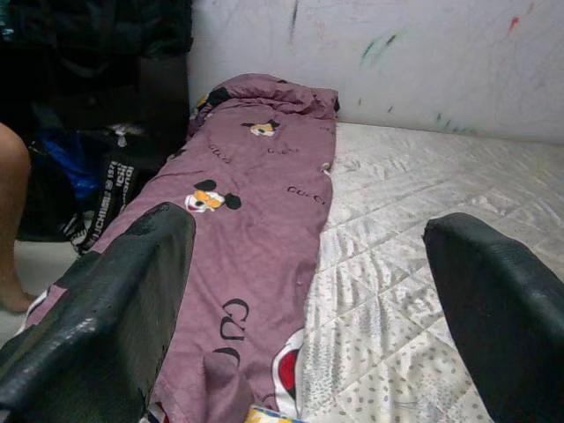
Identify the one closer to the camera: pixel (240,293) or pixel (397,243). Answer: pixel (240,293)
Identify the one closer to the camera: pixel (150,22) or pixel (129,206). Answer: pixel (129,206)
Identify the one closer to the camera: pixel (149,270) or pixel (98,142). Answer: pixel (149,270)
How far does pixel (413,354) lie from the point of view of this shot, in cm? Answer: 50.2
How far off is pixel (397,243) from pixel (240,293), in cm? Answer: 35.1
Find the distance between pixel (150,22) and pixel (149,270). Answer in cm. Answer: 103.3
